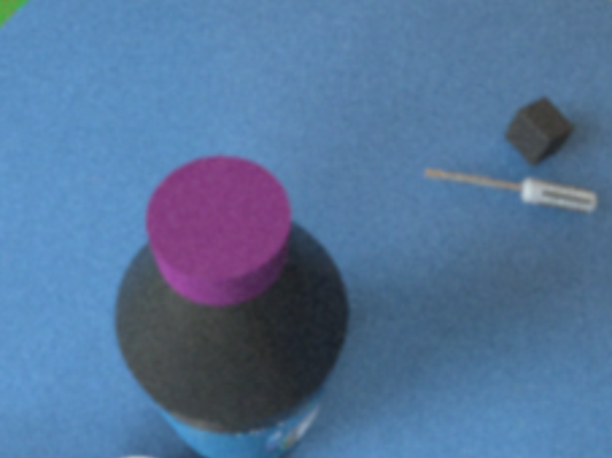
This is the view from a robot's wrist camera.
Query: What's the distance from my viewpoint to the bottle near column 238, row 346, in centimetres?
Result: Approximately 13.1 centimetres
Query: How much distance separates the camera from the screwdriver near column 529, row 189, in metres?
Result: Approximately 0.318 metres
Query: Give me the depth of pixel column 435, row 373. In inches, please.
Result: Approximately 10.7 inches
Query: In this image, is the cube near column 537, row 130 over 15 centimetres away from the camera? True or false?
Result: True
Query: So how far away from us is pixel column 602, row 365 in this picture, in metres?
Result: Approximately 0.281 metres
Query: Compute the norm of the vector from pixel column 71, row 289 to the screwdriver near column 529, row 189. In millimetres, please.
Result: Approximately 260 millimetres
